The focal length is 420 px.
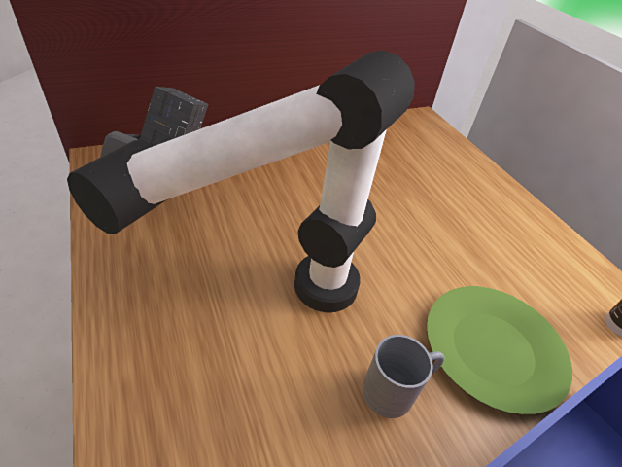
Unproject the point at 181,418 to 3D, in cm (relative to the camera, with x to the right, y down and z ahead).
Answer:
(-16.7, 23.8, 53.4)

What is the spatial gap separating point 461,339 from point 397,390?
0.20 m

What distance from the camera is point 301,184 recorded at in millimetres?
910

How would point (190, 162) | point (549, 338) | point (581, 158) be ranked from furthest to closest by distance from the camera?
point (581, 158) > point (549, 338) > point (190, 162)

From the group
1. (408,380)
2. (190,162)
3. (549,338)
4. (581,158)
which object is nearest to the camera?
(190,162)

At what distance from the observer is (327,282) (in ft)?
2.14

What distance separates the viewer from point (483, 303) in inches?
27.84

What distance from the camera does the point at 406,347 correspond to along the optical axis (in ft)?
1.84

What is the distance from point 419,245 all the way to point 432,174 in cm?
25.5

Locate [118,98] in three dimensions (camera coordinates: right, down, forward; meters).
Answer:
(-0.412, -0.287, 0.887)

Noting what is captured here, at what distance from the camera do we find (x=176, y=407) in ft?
1.78

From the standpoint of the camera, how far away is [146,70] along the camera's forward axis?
870 millimetres

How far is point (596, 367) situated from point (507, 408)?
0.649ft

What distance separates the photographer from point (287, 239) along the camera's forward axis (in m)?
0.78

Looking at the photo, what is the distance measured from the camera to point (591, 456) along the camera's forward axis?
0.55 metres

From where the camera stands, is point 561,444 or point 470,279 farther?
point 470,279

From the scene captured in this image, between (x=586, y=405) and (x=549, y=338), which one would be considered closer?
(x=586, y=405)

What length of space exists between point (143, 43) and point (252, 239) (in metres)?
0.46

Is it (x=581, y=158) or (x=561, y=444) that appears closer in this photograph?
(x=561, y=444)

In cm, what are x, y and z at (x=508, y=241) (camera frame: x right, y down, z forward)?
(40.1, 1.7, 84.2)

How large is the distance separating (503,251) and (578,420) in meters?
0.33

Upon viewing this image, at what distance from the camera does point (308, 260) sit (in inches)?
27.75

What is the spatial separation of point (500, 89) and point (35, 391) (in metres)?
1.67
